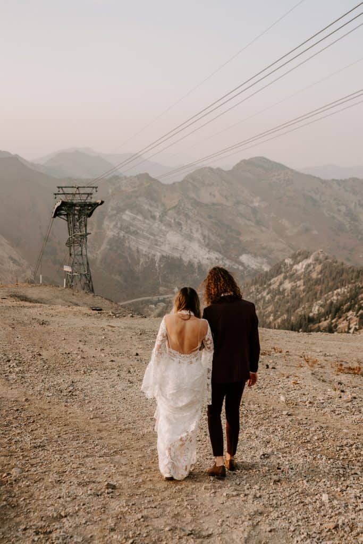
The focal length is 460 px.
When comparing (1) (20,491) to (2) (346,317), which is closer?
(1) (20,491)

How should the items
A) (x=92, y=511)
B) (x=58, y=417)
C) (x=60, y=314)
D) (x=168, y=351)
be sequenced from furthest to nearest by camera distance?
1. (x=60, y=314)
2. (x=58, y=417)
3. (x=168, y=351)
4. (x=92, y=511)

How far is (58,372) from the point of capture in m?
9.88

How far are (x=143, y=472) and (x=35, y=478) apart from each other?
3.90 feet

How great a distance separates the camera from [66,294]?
26.6 meters

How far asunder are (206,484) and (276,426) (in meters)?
2.41

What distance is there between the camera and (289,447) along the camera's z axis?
6180mm

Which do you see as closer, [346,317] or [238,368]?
[238,368]

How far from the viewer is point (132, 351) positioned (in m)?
12.5

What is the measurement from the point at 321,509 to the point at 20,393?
18.8 ft

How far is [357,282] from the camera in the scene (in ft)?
173

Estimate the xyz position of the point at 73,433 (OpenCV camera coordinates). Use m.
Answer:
(-1.54, 2.29, 6.48)

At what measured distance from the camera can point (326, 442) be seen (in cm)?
637

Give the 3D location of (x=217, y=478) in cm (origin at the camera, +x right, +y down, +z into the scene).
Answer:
(41, 232, 511)

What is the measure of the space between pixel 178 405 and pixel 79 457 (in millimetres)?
1539

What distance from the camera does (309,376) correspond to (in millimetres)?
10445

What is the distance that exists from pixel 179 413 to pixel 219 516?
45.1 inches

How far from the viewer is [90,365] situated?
10672mm

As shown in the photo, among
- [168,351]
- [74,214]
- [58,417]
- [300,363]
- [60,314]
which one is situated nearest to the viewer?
[168,351]

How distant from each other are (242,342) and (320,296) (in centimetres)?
5996

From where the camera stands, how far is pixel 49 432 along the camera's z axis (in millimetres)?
6430

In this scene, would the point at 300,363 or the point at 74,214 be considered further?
the point at 74,214

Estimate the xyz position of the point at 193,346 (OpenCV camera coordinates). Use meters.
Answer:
(0.13, 0.81, 4.98)
